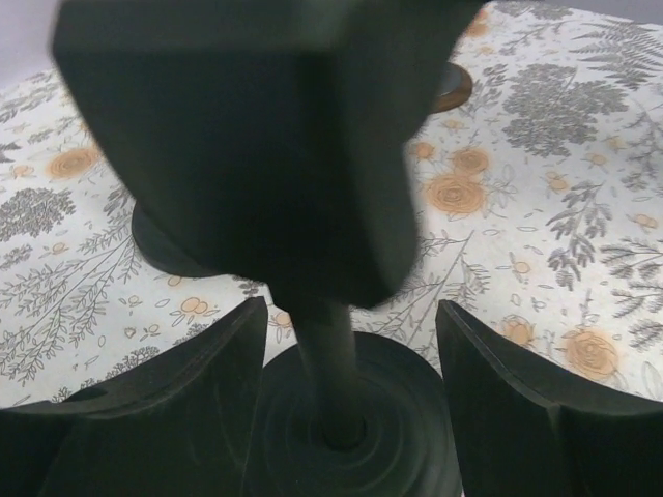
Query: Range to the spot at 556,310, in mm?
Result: 249 mm
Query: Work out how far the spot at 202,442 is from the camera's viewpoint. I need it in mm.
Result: 89 mm
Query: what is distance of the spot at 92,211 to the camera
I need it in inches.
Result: 13 in
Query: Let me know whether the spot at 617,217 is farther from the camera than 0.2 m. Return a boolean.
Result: true
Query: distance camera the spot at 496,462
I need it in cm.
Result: 8 cm
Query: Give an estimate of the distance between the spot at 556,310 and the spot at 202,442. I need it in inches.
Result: 9 in
